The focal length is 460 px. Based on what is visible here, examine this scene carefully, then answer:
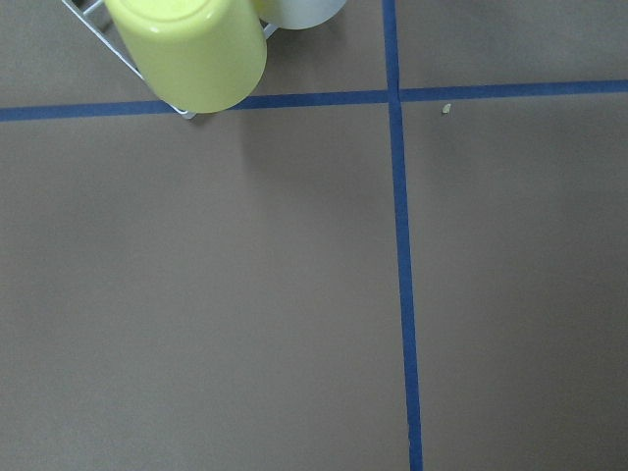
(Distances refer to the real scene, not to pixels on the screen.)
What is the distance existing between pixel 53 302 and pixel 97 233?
0.06 m

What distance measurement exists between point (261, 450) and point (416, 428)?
0.386ft

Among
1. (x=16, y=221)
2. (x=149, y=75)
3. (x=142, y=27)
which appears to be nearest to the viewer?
(x=142, y=27)

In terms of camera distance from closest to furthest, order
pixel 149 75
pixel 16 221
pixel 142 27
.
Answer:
pixel 142 27, pixel 149 75, pixel 16 221

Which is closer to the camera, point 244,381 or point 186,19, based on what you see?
point 186,19

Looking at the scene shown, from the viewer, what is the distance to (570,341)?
1.139ft

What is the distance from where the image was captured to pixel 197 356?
0.34 m

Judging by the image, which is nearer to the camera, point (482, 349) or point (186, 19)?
point (186, 19)

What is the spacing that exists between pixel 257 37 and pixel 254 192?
0.13m

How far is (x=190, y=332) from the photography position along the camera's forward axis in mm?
341

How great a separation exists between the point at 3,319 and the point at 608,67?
49.7cm

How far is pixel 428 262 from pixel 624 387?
7.07 inches

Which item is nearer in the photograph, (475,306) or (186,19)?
(186,19)

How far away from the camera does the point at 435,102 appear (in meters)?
0.35

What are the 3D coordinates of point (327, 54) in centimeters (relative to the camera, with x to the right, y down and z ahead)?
(1.0, -13.9, 34.5)

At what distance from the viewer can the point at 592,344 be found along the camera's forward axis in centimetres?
34.8

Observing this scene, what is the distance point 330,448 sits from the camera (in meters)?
0.34

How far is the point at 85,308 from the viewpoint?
33.9 cm

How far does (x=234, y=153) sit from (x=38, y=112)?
14.9cm

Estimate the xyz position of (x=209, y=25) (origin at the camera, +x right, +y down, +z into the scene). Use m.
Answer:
(-0.044, -0.089, 0.191)

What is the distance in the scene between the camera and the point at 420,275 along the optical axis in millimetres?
345

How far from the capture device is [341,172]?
344 millimetres

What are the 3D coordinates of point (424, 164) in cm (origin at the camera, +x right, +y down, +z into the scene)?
(8.3, -5.6, 34.6)
